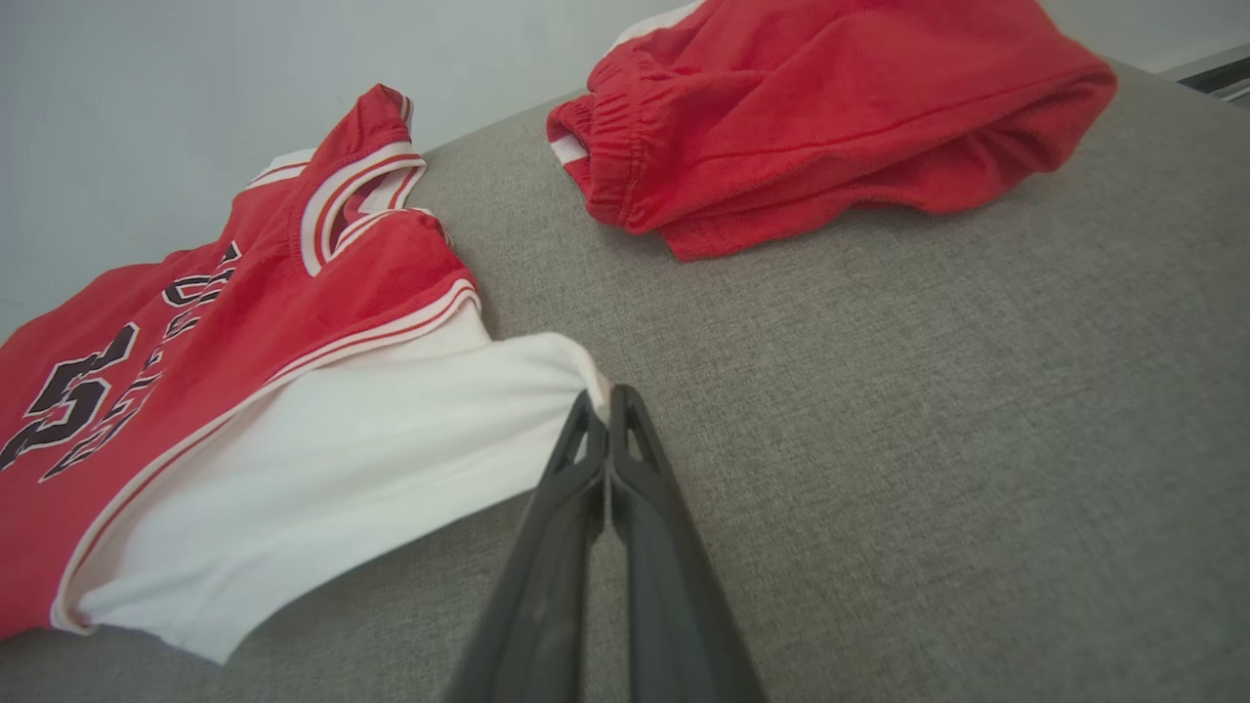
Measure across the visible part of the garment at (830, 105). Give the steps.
Physical size ≈ 18.7 cm
Edges: (558, 157), (1094, 55)
Size in the image = sqrt((1094 - 558)^2 + (157 - 55)^2) = 546 px
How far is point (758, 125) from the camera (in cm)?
14.5
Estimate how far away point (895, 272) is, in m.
0.147
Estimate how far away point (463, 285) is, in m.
0.182
